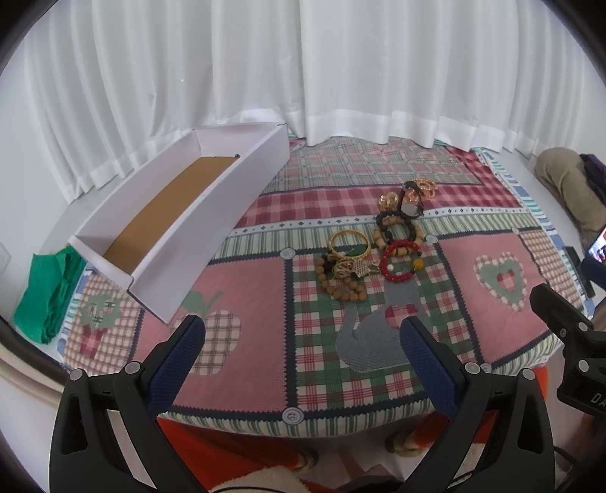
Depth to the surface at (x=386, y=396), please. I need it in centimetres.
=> 20.8 centimetres from the camera.
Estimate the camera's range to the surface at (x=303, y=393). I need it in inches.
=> I'd say 8.7 inches.
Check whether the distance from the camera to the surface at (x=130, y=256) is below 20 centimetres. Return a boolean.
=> False
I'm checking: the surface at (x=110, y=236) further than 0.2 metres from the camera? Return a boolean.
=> True
